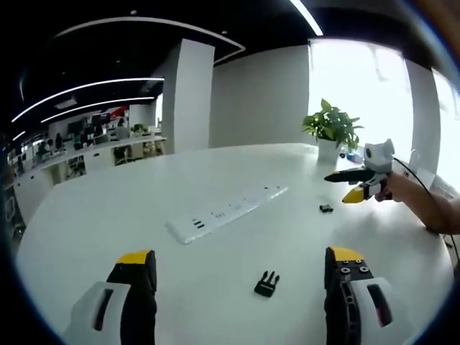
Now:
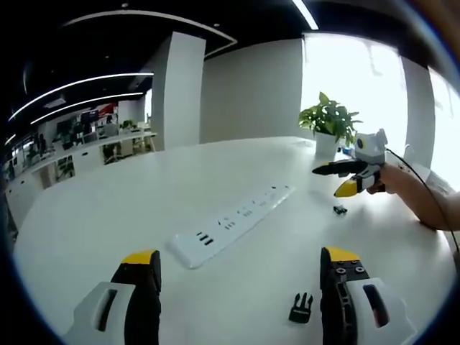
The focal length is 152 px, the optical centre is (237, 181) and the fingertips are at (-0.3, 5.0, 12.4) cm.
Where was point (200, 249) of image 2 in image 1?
[193, 231]
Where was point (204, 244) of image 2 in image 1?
[197, 227]
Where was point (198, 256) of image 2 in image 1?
[190, 235]
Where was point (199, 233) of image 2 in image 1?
[194, 219]
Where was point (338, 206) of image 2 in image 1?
[324, 205]
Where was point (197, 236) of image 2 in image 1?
[192, 221]
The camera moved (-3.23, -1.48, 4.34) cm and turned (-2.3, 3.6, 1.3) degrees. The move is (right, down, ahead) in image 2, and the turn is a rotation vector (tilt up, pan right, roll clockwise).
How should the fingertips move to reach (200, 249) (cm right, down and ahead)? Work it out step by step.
In image 1: (193, 231)
Lens distortion: too large to triangulate
Depth ≈ 16.8 cm
Right of the camera ≈ -4.4 cm
Down from the camera ≈ 8.3 cm
From the fingertips = (right, down, depth) − fingertips = (-4.4, 8.3, 16.8) − (-0.3, 5.0, 12.4) = (-4.1, 3.3, 4.4) cm
Would closing now pinch that exact spot? no
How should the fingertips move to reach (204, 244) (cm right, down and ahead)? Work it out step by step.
In image 1: (197, 227)
Lens distortion: too large to triangulate
Depth ≈ 17.7 cm
Right of the camera ≈ -4.1 cm
Down from the camera ≈ 8.0 cm
From the fingertips = (right, down, depth) − fingertips = (-4.1, 8.0, 17.7) − (-0.3, 5.0, 12.4) = (-3.8, 3.0, 5.3) cm
Would closing now pinch that exact spot? no
